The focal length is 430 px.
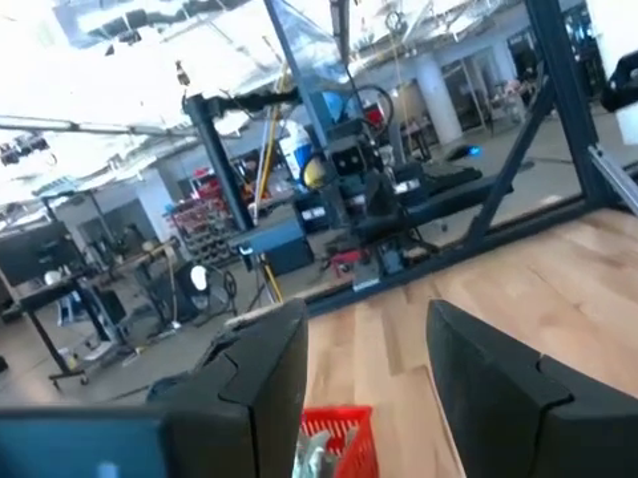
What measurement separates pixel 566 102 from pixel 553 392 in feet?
2.304

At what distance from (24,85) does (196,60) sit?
1240 mm

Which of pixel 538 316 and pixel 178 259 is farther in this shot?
pixel 178 259

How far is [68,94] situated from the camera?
3.397 meters

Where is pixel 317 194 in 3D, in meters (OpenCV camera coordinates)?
(-0.002, -0.059, 0.575)

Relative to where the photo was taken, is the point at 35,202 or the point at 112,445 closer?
the point at 112,445

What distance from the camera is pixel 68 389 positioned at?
9.754 feet

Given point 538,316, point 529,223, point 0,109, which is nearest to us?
point 538,316

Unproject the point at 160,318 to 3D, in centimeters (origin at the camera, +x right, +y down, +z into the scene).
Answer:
(-127.4, 63.6, 347.6)

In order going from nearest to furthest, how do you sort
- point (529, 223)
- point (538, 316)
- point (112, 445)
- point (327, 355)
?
point (112, 445), point (538, 316), point (327, 355), point (529, 223)

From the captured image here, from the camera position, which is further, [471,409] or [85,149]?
[85,149]

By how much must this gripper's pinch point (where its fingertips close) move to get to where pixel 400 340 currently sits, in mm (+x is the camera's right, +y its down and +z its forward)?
(71, 84, 330)

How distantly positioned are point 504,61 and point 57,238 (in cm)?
374.6

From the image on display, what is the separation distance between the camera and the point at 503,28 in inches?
126.55

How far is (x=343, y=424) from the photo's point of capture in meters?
0.330

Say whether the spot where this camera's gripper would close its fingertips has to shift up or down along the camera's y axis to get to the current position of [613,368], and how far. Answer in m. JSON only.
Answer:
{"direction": "down", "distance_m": 0.071}

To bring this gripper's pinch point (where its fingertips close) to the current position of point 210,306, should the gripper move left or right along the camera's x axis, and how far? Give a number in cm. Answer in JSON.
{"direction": "left", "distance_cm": 86.6}

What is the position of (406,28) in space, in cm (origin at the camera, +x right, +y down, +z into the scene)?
(68.3, -165.1, 335.5)

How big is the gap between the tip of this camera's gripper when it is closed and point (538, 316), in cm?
33.1

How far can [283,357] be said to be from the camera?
7.5cm

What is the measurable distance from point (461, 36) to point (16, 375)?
15.115ft

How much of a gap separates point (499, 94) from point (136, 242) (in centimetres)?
327.9

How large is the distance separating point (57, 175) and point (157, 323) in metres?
1.535

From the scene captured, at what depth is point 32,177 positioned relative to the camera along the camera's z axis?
3655mm

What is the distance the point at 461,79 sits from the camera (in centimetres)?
338.6

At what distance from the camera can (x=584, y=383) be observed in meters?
0.063

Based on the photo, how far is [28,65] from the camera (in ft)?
9.829
